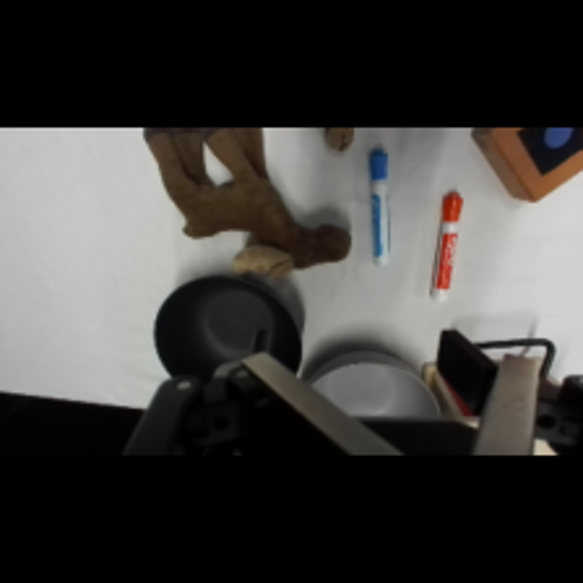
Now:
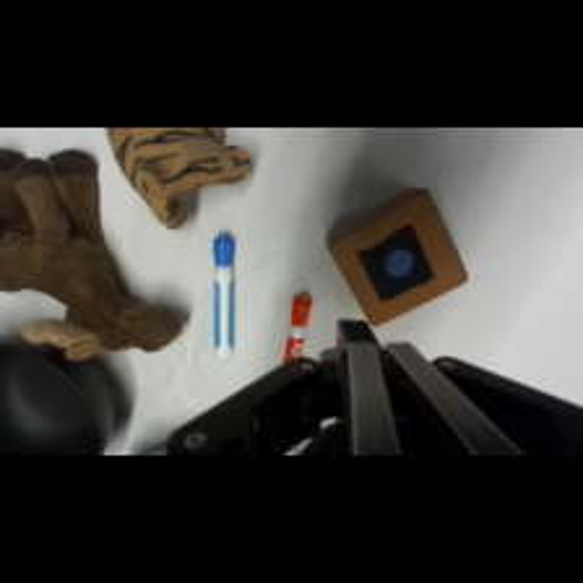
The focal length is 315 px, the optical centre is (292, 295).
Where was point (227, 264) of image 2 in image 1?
[383, 176]
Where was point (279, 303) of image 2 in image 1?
[429, 206]
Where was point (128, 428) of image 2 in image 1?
[302, 345]
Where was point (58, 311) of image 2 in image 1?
[234, 252]
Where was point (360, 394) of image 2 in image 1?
on the gripper
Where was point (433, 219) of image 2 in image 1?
out of view
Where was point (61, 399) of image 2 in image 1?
[241, 330]
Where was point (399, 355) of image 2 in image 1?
on the gripper
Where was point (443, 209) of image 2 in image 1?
out of view
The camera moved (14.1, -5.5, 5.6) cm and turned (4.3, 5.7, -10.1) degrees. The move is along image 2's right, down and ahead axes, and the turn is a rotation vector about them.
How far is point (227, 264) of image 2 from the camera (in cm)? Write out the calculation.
Match in image 1: (383, 176)
Lens distortion: small
Corrected for the turn = (383, 176) rotated by (-4.3, -5.7, 10.1) degrees = (365, 219)
Disparity in x = 365 - 227 = 138 px
Pixels from centre = 365 - 292 = 73 px
Depth = (focal length * move right - pixels from centre * move ahead) / disparity = (315 * 14.1 - 73 * 5.6) / 138 = (4441.5 - 408.8) / 138 = 4032.7 / 138 = 29.2 cm
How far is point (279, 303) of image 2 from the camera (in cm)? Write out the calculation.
Match in image 1: (429, 206)
Lens distortion: small
Corrected for the turn = (429, 206) rotated by (-4.3, -5.7, 10.1) degrees = (402, 255)
Disparity in x = 402 - 279 = 123 px
Pixels from centre = 402 - 292 = 110 px
Depth = (focal length * move right - pixels from centre * move ahead) / disparity = (315 * 14.1 - 110 * 5.6) / 123 = (4441.5 - 616) / 123 = 3825.5 / 123 = 31.1 cm
